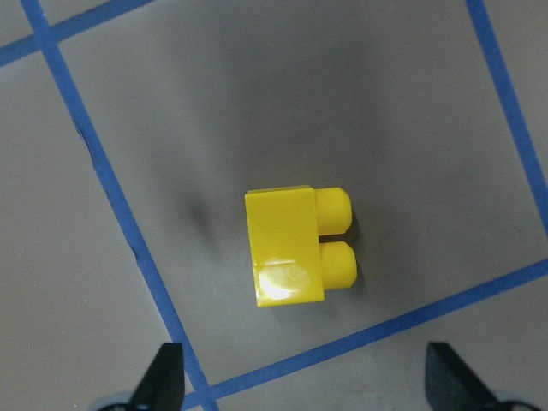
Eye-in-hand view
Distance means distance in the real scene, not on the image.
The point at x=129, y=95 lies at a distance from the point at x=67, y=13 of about 5.4 cm.
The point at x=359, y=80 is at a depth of 21.0 cm.
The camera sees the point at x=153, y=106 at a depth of 21.3 cm.
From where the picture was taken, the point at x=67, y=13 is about 20.9 cm away.
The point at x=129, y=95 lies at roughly 21.3 cm from the camera.
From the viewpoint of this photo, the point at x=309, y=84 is 21.0 cm away.
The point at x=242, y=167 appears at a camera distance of 21.5 cm.
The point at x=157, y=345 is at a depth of 22.7 cm.
